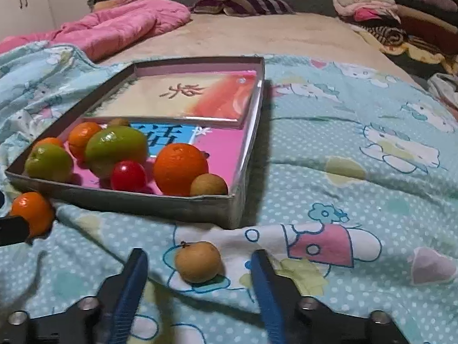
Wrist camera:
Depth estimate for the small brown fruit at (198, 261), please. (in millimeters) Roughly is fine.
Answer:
About 122 mm.
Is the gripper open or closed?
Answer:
The gripper is open.
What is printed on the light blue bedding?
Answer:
Cartoon characters, hearts and small dots
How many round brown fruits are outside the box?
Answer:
There is one round brown fruit outside the box.
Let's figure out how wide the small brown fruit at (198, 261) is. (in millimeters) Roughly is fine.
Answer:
Maybe 25 mm.
